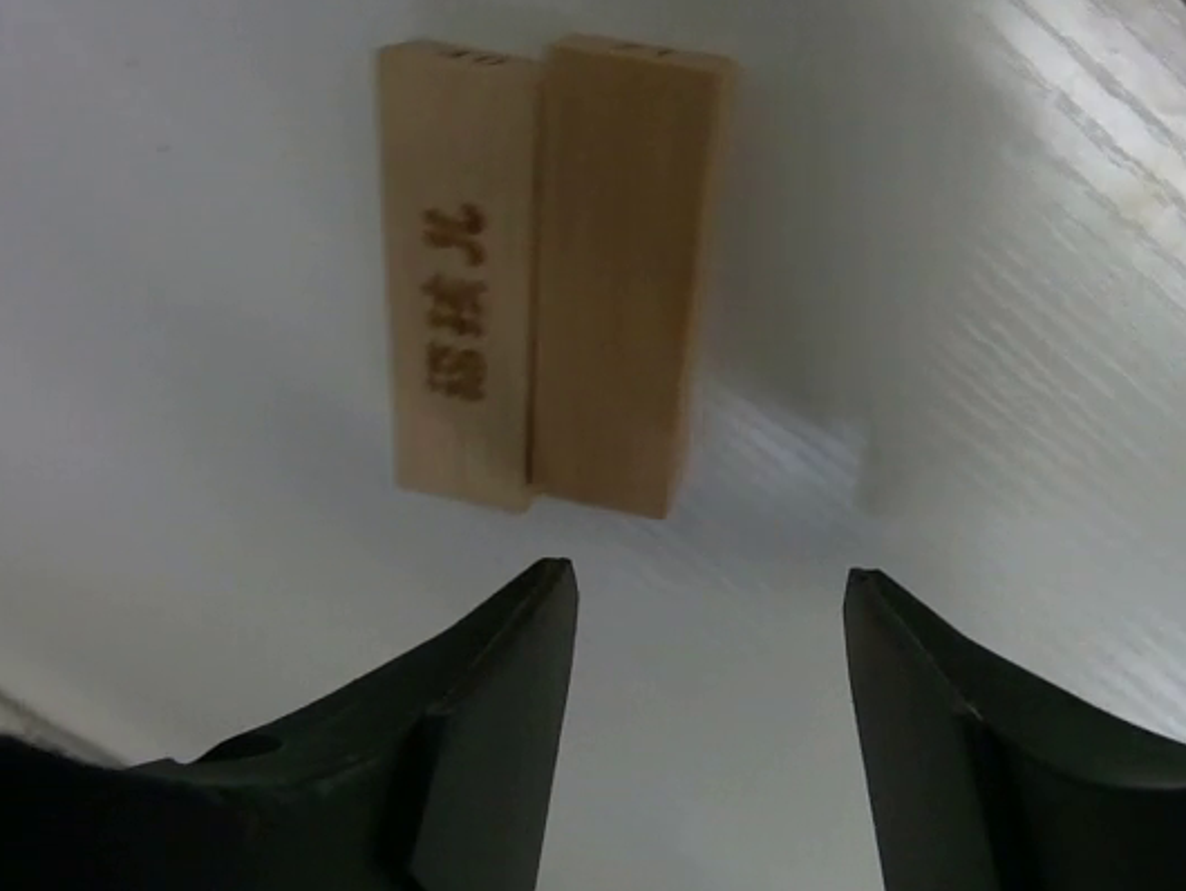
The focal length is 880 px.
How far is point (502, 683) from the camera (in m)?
0.096
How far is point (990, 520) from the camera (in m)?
0.159
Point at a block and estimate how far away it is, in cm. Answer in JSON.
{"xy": [636, 113], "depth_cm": 12.0}
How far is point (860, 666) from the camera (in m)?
0.127
